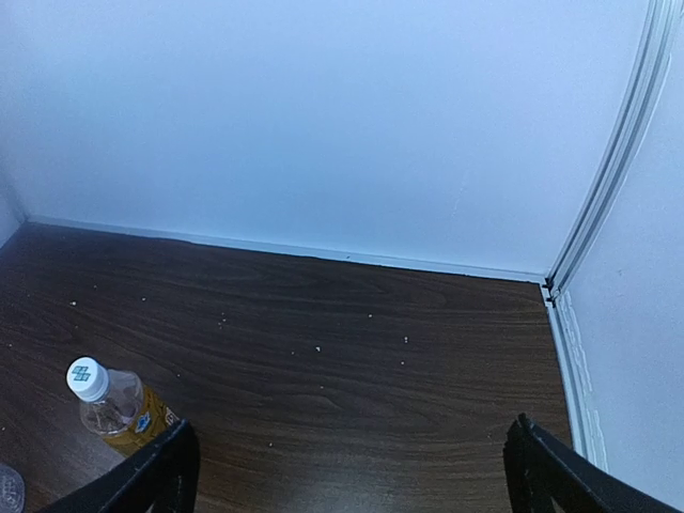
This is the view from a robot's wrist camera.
Compared with the fingertips, the white cap at (87, 376) sits off to the side by 18.7cm to the left.
Only counting the approach direction, the white cap at (87, 376) is forward of the fingertip plane by 8.7cm.
In the left-right direction, the red-yellow label at (155, 417) is displaced from the claw by 16.6cm to the left.
